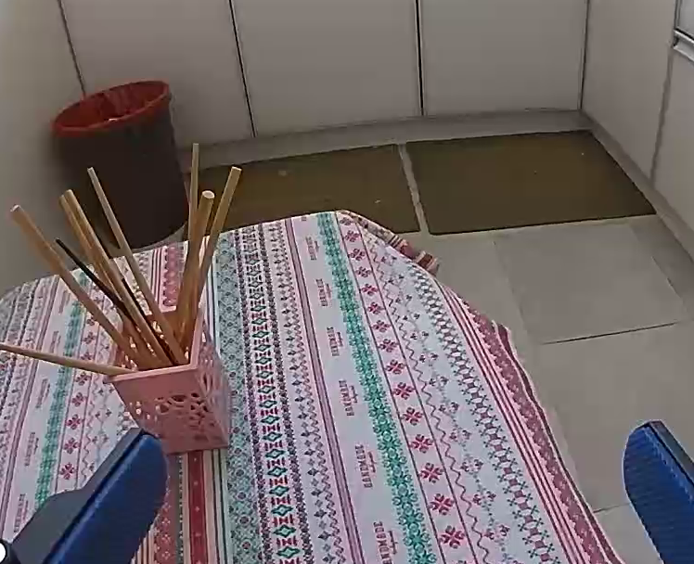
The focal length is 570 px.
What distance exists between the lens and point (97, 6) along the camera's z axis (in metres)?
1.098

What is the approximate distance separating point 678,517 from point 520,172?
1.250m

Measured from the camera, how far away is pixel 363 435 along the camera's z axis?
18.02 inches

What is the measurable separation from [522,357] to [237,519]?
55.9cm

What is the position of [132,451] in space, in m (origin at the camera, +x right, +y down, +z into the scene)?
(-0.042, 0.032, 0.101)

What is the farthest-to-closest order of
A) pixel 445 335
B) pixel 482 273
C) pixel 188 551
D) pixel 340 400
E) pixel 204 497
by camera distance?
pixel 482 273 → pixel 445 335 → pixel 340 400 → pixel 204 497 → pixel 188 551

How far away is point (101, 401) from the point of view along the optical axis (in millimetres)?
516

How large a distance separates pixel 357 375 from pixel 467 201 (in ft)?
2.494

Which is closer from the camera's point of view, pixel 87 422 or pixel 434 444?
pixel 434 444

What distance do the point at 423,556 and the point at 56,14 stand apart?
128.2 centimetres

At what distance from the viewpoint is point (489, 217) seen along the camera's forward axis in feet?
3.699

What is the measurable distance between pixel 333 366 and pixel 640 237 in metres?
0.793

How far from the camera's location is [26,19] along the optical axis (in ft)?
3.118

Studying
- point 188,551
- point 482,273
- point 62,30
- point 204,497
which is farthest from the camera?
point 62,30

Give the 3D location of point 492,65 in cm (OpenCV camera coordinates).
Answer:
(33.3, -50.7, 124.0)

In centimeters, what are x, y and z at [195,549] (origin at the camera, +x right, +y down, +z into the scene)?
(-11.8, 20.2, 39.1)

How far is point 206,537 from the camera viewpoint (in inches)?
15.68

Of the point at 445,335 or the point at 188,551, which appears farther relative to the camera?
the point at 445,335

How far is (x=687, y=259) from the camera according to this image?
95.8 centimetres

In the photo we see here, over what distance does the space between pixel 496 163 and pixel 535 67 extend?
0.257 metres

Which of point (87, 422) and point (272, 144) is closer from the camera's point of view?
point (87, 422)

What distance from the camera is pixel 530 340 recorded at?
86.2 cm

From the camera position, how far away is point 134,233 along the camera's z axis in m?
1.178
